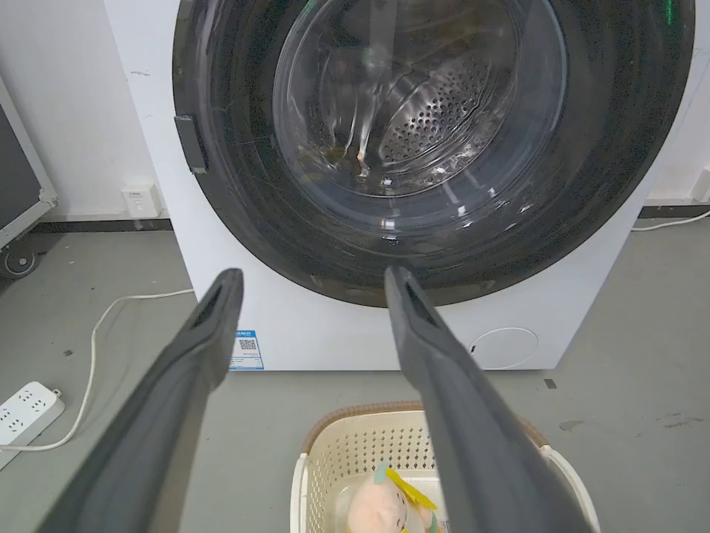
Operator: Let me know the depth of the point at (427, 195). Answer in inches. Format: JSON
Robot: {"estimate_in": 19.0}
Operator: What's the depth to the point at (115, 78)? Answer in inches. Format: JSON
Robot: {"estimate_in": 31.8}
Operator: Depth ordering question: the point at (47, 310) in front of the point at (345, 43) relative to the camera? Format: JSON
Robot: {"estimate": false}
Operator: How far would I have to move to get from the point at (47, 310) to the point at (247, 65) in a straight line? Answer in inches. Format: JSON
Robot: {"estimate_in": 34.6}
Operator: camera to the point at (675, 80) distance pls
Answer in inches. Format: JSON
Robot: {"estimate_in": 13.0}
Operator: Estimate the camera's range to the point at (612, 104). Answer in inches. Format: JSON
Robot: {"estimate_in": 14.2}
Operator: how far is the point at (612, 104) from the point at (345, 43) in real life
Answer in inches. Format: JSON
Robot: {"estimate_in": 10.7}
